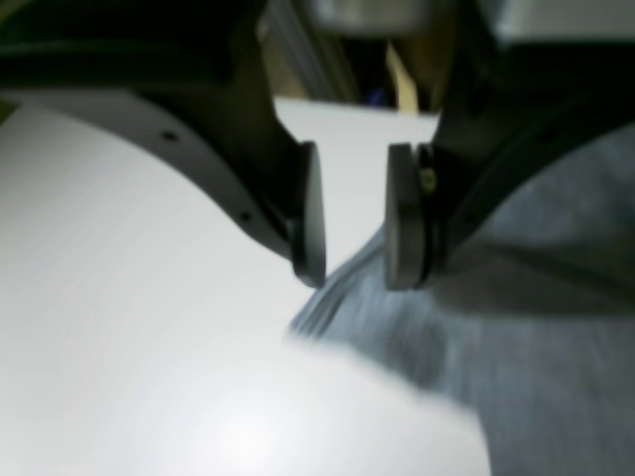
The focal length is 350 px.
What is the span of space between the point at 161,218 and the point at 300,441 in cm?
23.4

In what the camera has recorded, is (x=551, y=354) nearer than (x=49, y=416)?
Yes

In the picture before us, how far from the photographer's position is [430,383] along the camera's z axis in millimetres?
169

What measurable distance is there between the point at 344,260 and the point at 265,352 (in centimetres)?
7.3

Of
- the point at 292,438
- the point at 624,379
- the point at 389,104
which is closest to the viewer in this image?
the point at 624,379

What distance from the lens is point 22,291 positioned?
36.0 centimetres

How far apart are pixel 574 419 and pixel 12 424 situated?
0.353 m

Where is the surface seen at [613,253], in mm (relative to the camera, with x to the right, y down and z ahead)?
(143, 8, 161)

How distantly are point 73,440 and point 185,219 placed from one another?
0.551 ft

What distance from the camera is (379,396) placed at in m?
0.177

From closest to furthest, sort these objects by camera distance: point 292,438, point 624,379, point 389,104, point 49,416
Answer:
point 624,379 → point 292,438 → point 49,416 → point 389,104

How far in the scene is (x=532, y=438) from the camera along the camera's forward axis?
139mm

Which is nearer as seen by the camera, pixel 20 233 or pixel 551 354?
pixel 551 354

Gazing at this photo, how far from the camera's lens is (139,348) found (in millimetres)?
262

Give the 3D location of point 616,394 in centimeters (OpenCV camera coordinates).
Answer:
(12.0, 6.3, 13.3)

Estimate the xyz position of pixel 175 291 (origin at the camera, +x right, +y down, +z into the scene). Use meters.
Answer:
(-0.104, 0.039, 0.277)

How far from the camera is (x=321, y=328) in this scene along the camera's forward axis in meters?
0.208

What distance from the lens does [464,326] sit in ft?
0.572

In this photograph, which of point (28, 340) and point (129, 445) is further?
point (28, 340)

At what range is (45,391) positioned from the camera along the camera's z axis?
277 millimetres

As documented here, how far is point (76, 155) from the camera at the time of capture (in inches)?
18.99

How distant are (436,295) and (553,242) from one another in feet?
0.217

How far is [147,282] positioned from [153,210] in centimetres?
8.1
